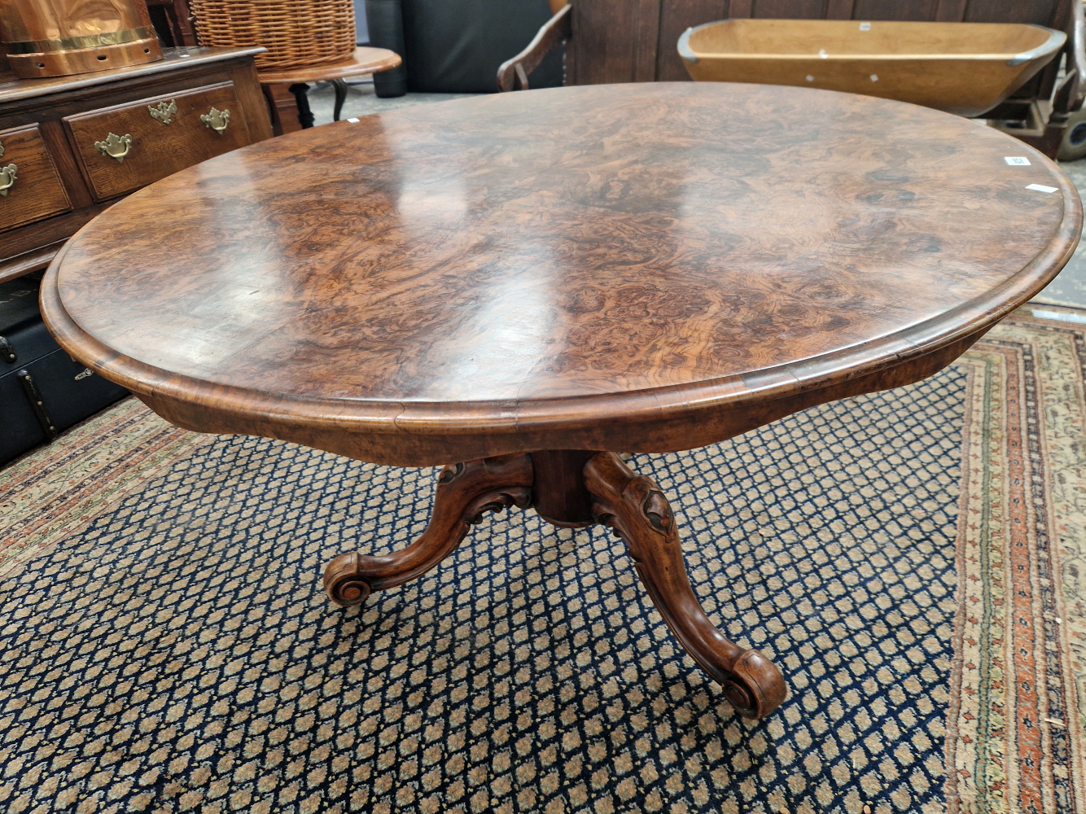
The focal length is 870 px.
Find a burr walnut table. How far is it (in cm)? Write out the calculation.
Pixel: (567, 296)
Edges: (58, 334), (1069, 251)
Apparent size = sqrt((1069 - 58)^2 + (334 - 251)^2) = 1014 px
Real size ≈ 117.6 cm
Distance from the camera = focal length * real size / apparent size = 870 * 117.6 / 1014 = 100.9 cm
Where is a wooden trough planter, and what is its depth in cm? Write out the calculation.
Pixel: (877, 59)
Edges: (679, 49), (1047, 62)
Apparent size = sqrt((1047 - 679)^2 + (62 - 49)^2) = 368 px
Real size ≈ 86.7 cm
Distance from the camera = focal length * real size / apparent size = 870 * 86.7 / 368 = 205.0 cm
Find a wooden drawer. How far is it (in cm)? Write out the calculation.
Pixel: (155, 137)
Edges: (78, 159), (243, 113)
Apparent size = sqrt((243 - 78)^2 + (159 - 113)^2) = 171 px
Real size ≈ 37.8 cm
Distance from the camera = focal length * real size / apparent size = 870 * 37.8 / 171 = 192.3 cm
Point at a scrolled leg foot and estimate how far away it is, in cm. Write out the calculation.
Pixel: (673, 583)
Edges: (593, 457), (763, 715)
Apparent size = sqrt((763 - 593)^2 + (715 - 457)^2) = 309 px
Real size ≈ 42.7 cm
Distance from the camera = focal length * real size / apparent size = 870 * 42.7 / 309 = 120.2 cm
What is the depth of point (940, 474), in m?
1.622
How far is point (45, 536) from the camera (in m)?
1.581
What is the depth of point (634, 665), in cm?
128.1
